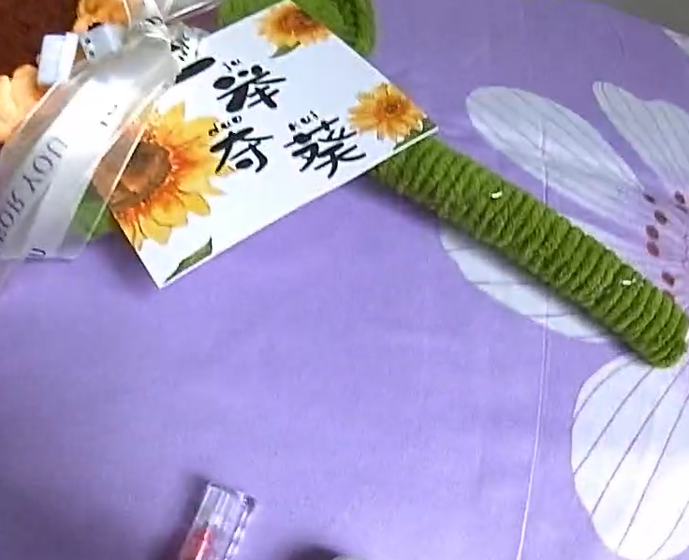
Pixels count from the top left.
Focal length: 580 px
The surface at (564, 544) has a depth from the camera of 15.0 centimetres.
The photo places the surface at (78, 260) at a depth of 19.6 centimetres.
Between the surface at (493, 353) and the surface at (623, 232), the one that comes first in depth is the surface at (493, 353).
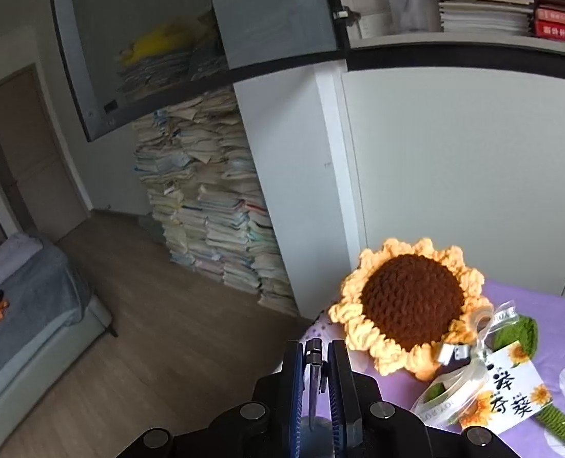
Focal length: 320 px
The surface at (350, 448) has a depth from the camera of 6.3 centimetres.
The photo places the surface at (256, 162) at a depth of 79.7 centimetres.
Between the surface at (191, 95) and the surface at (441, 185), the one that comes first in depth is the surface at (191, 95).
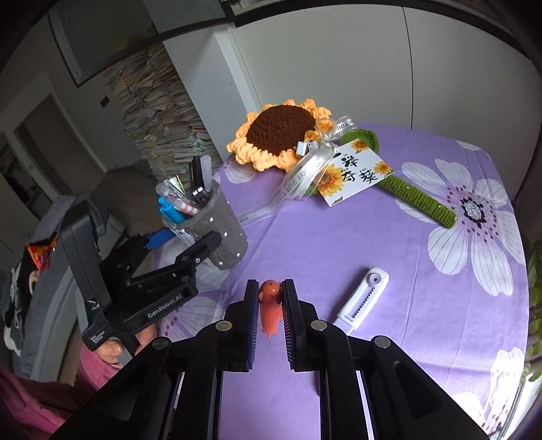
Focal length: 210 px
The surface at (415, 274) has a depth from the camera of 18.6 centimetres.
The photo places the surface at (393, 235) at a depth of 22.3 centimetres.
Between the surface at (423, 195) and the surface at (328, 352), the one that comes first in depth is the surface at (328, 352).
